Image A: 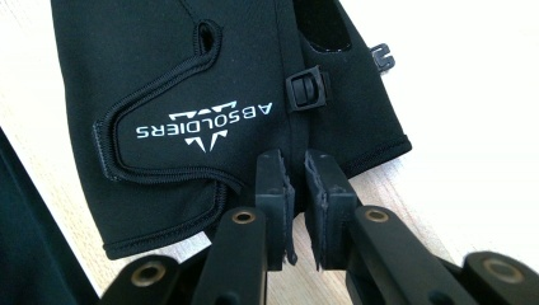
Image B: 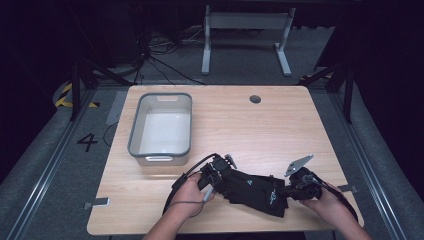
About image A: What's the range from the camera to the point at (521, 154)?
Roughly 112 millimetres.
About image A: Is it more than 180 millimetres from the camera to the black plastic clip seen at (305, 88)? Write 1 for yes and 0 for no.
0
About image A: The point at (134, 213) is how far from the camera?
Roughly 99 millimetres.
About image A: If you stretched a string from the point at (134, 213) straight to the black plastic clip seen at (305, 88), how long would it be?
Roughly 75 millimetres.
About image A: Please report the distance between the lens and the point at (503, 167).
Roughly 112 millimetres.
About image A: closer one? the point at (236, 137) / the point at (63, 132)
The point at (236, 137).
